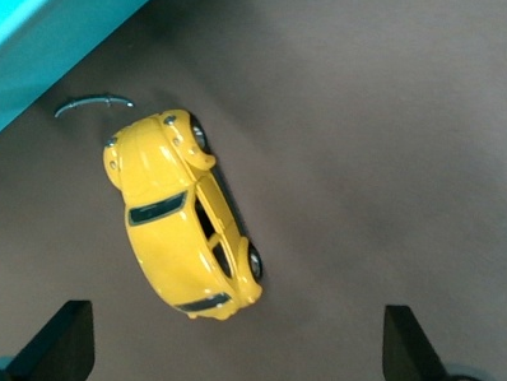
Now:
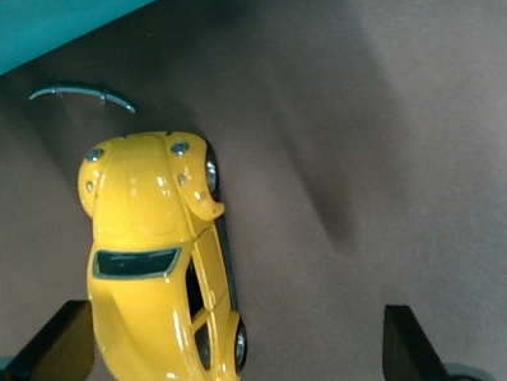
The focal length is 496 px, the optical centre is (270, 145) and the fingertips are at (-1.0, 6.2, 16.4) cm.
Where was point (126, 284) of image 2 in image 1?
[153, 224]
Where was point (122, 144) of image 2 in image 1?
[129, 129]
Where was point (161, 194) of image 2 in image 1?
[164, 156]
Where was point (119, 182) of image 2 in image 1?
[132, 156]
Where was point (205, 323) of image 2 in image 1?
[219, 242]
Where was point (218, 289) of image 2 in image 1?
[225, 219]
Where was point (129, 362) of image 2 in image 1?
[170, 285]
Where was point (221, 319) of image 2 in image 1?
[232, 240]
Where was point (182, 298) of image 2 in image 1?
[196, 225]
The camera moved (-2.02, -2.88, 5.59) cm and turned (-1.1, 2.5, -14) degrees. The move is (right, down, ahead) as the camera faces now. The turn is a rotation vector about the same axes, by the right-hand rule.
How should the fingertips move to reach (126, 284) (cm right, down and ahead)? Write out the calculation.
In image 1: (153, 224)
Lens distortion: small
Without the rotation = (153, 224) rotated by (1.1, -2.5, 14) degrees = (116, 182)
Parallax in y = 182 − 284 = -102 px
Pixels from centre = 182 − 145 = 37 px
Depth = (focal length × move down − pixels from centre × move ahead) / parallax = (496 × (-2.88) − 37 × 5.59) / (-102) = (-1428.48 − 206.83) / (-102) = -1635.31 / (-102) = 16.0 cm
Right of the camera = (x − centre x) × depth / focal length = (126 − 270) × 16.0 / 496 = -4.6 cm
Down from the camera = (y − centre y) × depth / focal length = (284 − 145) × 16.0 / 496 = 4.5 cm
Offset = (right, down, depth) − fingertips = (-4.6, 4.5, 16.0) − (-1.0, 6.2, 16.4) = (-3.6, -1.7, -0.4) cm
If I closed now, would that point be between the fingertips? maybe
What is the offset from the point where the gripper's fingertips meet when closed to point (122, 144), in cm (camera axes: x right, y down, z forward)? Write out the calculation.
In image 1: (129, 129)
Lens distortion: small
Without the rotation = (129, 129) rotated by (1.1, -2.5, 14) degrees = (115, 82)
Parallax in y = 82 − 144 = -62 px
Pixels from centre = 82 − 145 = -63 px
Depth = (focal length × move down − pixels from centre × move ahead) / parallax = (496 × (-2.88) − (-63) × 5.59) / (-62) = (-1428.48 − (-352.17)) / (-62) = -1076.31 / (-62) = 17.4 cm
Right of the camera = (x − centre x) × depth / focal length = (122 − 270) × 17.4 / 496 = -5.2 cm
Down from the camera = (y − centre y) × depth / focal length = (144 − 145) × 17.4 / 496 = 0.0 cm
Offset = (right, down, depth) − fingertips = (-5.2, 0.0, 17.4) − (-1.0, 6.2, 16.4) = (-4.2, -6.2, 1.0) cm
If I closed now, would that point be between the fingertips? no
